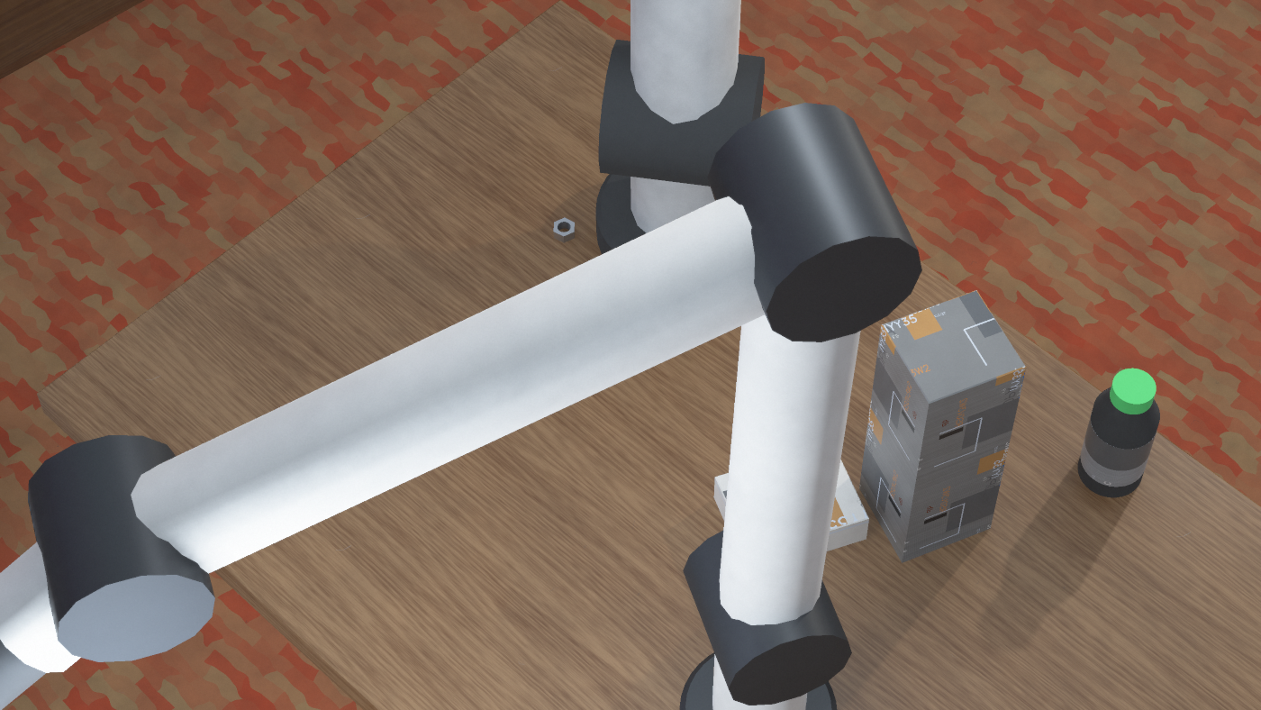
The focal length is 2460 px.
Operator: what depth is the box at column 939, row 424 at
[feet] Round it.
Robot: 5 feet
Operator: Which is farther away in this picture, the bottle at column 1120, row 435 or the spot at column 71, row 28?
Robot: the spot at column 71, row 28
Operator: How far away does the nut at column 564, row 225 sit from the point where this was shot? [feet] Round it.
Robot: 6 feet
Operator: Q: distance between the nut at column 564, row 225 and the spot at column 614, row 369? [feet] Round it.
Robot: 2 feet
Operator: Out of the spot at column 1134, row 405 and the spot at column 614, row 369, which one is the farther away?
Robot: the spot at column 1134, row 405
Operator: Who's closer to the camera, the spot at column 1144, row 101 or the spot at column 948, row 519?
Robot: the spot at column 948, row 519
Operator: From the camera's viewpoint, is the spot at column 296, row 667 closer in than the spot at column 930, row 485?
Robot: no
